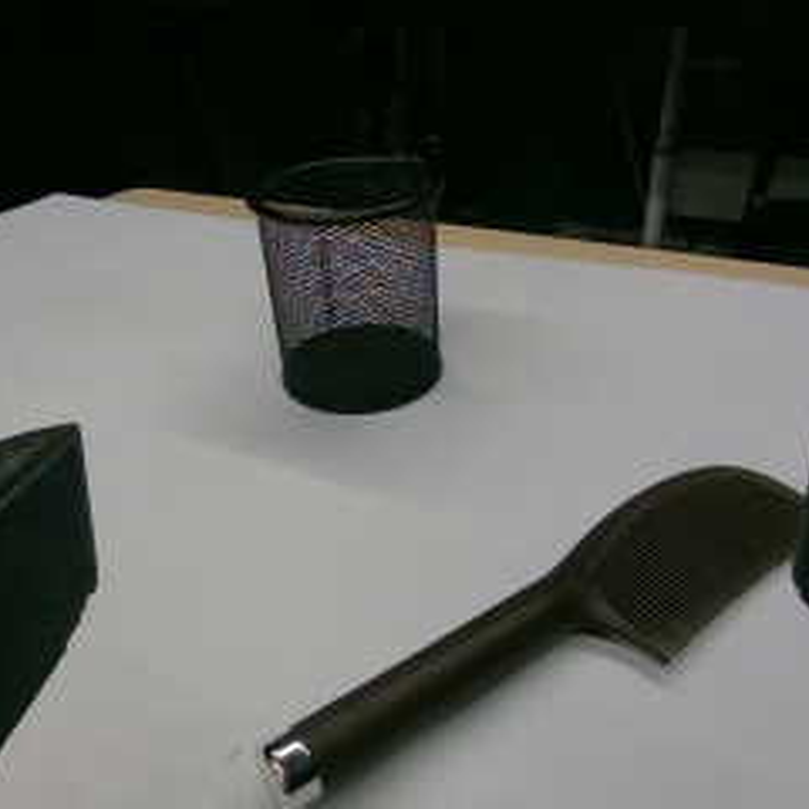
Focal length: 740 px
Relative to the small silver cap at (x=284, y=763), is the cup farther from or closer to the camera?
farther
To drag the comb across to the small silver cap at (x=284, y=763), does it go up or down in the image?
down
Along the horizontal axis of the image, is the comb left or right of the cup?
right
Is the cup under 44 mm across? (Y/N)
N
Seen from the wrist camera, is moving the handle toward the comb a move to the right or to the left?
right
